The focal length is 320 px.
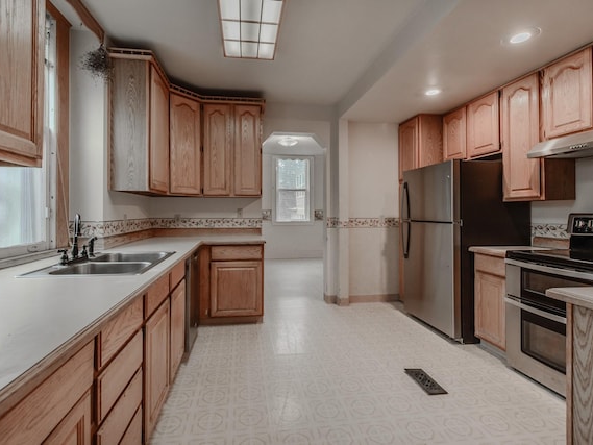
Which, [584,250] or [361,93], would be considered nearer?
[584,250]

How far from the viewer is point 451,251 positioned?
291 centimetres

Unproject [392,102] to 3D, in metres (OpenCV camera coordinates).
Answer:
(1.01, -1.26, 3.39)

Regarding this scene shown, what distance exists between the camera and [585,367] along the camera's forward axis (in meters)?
1.28

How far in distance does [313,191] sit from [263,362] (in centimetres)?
577

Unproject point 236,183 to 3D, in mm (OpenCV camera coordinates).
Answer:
(-684, -436, 3593)

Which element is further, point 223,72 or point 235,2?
point 223,72

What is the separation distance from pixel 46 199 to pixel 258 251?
5.86 ft

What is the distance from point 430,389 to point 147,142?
279 centimetres

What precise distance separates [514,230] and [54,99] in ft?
12.5

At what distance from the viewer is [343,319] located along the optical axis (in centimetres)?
349

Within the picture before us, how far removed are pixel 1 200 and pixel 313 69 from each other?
2621 mm

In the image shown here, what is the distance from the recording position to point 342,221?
397cm

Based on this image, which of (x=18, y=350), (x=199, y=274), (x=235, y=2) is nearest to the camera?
(x=18, y=350)

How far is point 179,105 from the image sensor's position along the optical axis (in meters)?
3.26

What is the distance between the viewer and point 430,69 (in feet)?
8.52

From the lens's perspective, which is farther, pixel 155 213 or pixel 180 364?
pixel 155 213

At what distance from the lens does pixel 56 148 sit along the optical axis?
7.27ft

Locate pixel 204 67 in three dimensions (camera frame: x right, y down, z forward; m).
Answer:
(-0.88, -1.49, 3.06)

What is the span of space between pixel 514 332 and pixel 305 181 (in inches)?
235

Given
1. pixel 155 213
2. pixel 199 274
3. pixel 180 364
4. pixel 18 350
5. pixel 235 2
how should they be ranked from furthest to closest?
1. pixel 155 213
2. pixel 199 274
3. pixel 180 364
4. pixel 235 2
5. pixel 18 350

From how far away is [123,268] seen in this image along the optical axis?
2.05 metres

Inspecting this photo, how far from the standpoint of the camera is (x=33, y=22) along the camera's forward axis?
3.55 feet
